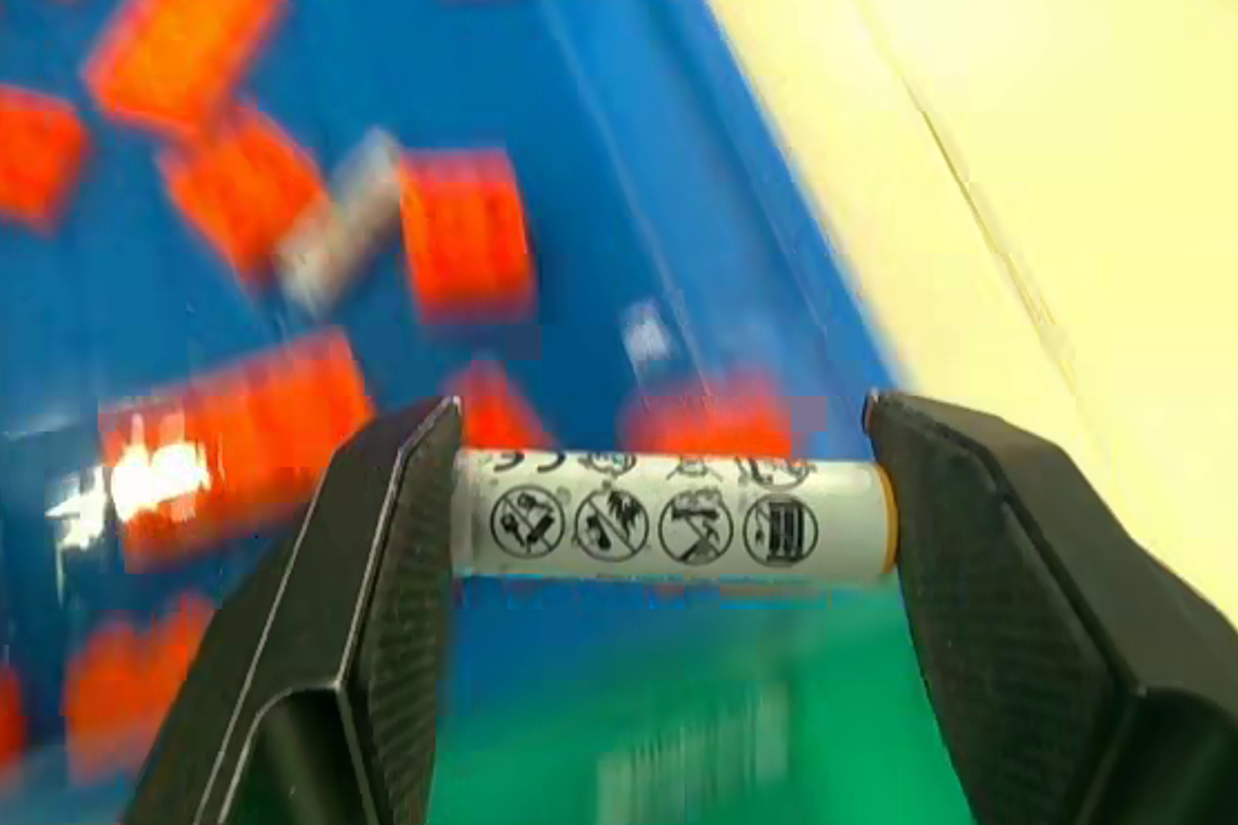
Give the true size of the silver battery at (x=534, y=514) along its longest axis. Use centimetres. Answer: 5
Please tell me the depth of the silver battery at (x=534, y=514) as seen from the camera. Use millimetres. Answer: 94
